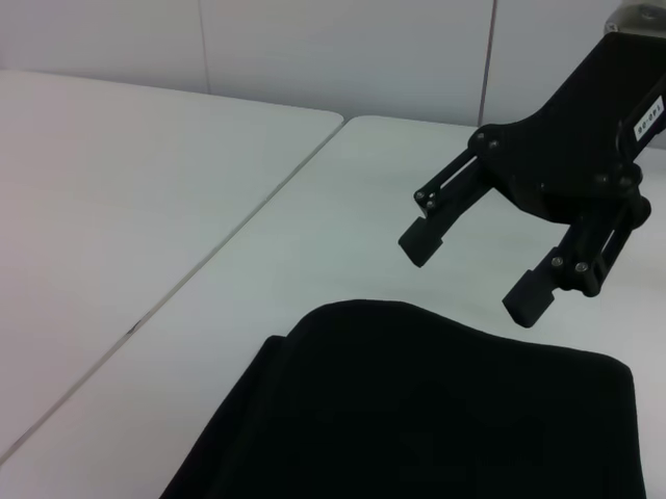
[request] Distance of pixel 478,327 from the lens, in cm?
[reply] Approx. 46.4 centimeters.
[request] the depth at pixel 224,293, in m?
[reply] Approx. 0.501 meters.
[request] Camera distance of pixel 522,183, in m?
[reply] Approx. 0.332 meters.
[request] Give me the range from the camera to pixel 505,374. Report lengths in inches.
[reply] Approx. 15.5 inches.
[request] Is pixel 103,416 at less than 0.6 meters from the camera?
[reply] Yep.
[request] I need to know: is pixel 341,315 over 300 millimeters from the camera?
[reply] Yep.
